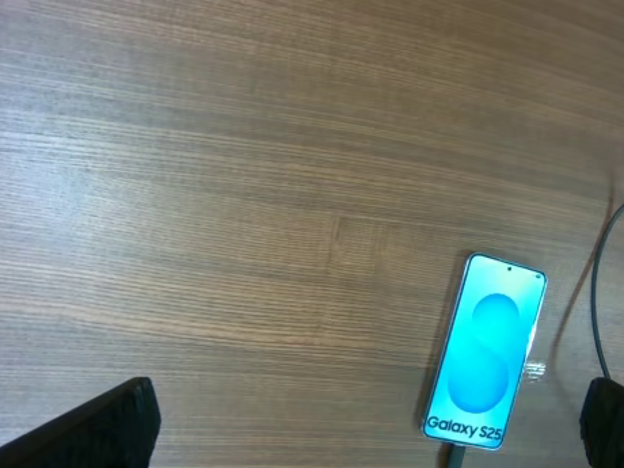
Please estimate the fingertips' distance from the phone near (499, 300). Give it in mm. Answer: 265 millimeters
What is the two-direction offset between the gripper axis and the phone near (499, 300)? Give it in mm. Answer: right: 97 millimeters and down: 116 millimeters
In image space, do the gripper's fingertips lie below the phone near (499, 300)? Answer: yes
